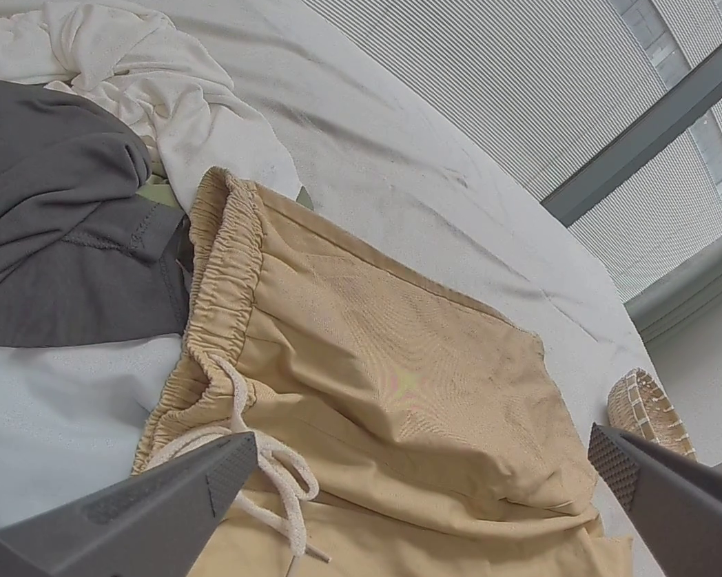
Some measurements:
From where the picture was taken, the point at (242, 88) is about 39.0 centimetres away.
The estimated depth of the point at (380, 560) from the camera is 19.5 centimetres.
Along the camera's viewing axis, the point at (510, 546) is 24.4 centimetres out.
